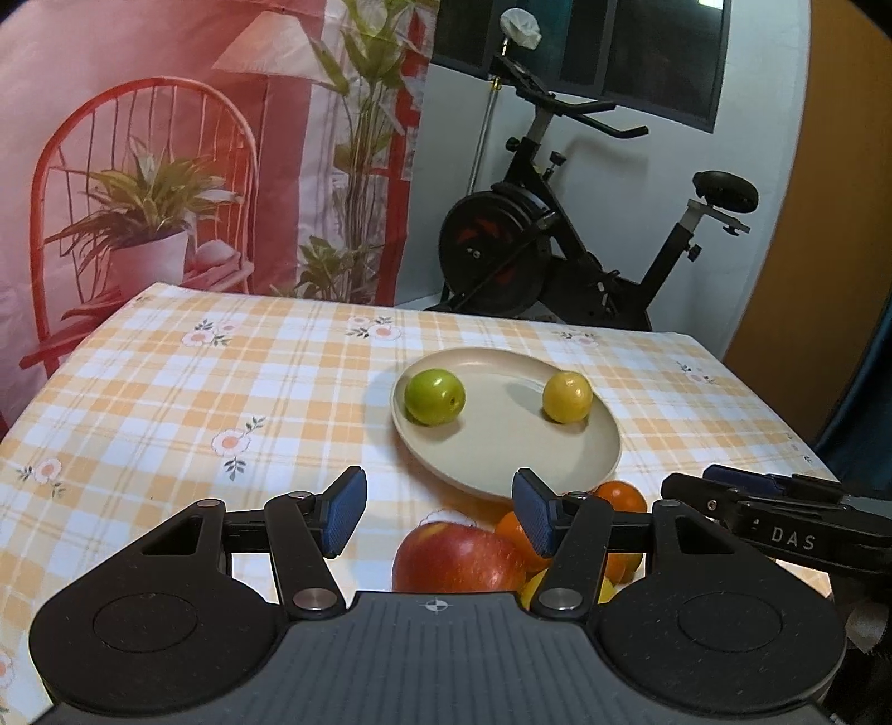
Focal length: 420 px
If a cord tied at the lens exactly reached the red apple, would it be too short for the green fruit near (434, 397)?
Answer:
Yes
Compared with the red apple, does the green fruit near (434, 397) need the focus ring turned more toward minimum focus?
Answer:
No
